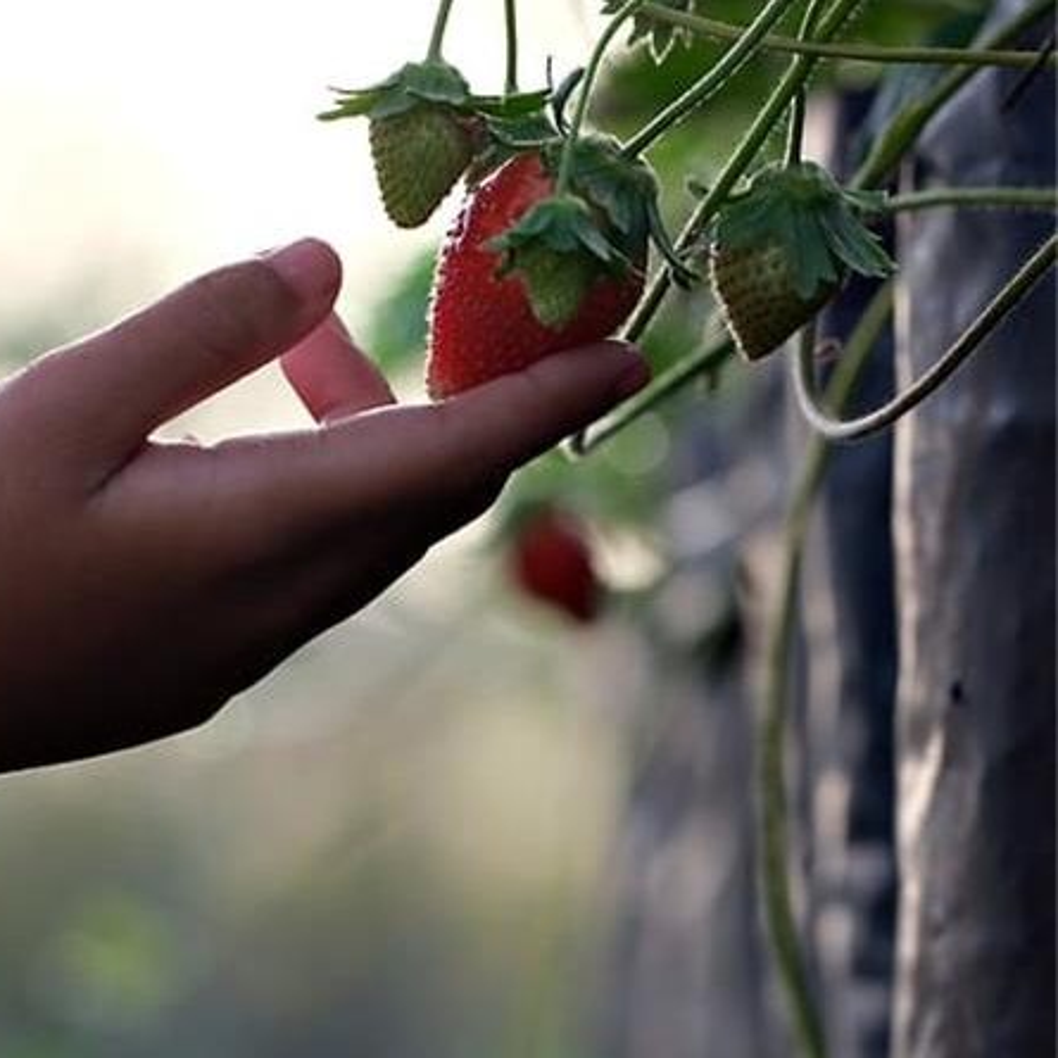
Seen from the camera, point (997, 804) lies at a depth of 127.7 cm.
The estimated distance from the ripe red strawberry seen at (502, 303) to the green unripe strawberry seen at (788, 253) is 4.6 cm.
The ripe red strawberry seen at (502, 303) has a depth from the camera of 98.4 cm.
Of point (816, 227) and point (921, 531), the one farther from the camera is point (921, 531).
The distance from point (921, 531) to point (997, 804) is 7.1 cm.
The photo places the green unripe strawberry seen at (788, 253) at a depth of 98.6 cm.
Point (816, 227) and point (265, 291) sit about 8.9 cm from each other.
